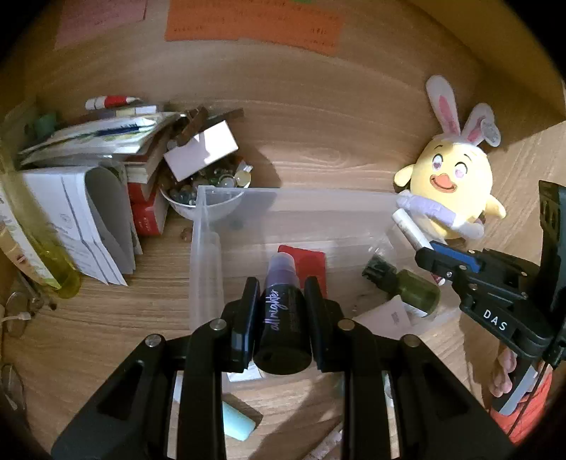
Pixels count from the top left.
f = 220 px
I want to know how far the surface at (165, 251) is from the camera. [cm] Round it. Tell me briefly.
The estimated depth of the surface at (165, 251) from the camera is 22 cm.
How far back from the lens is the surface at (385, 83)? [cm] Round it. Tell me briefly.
Relative to the camera, the surface at (385, 83) sits at a depth of 24 cm.
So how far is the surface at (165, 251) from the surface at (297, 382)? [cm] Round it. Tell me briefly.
The surface at (165, 251) and the surface at (297, 382) sit about 19 cm from each other.
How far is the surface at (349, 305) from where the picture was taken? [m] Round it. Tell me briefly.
Looking through the camera, the surface at (349, 305) is about 0.21 m away.
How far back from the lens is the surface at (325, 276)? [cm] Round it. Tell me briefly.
Seen from the camera, the surface at (325, 276) lies at a depth of 23 cm.
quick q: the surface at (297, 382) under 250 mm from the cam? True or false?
true
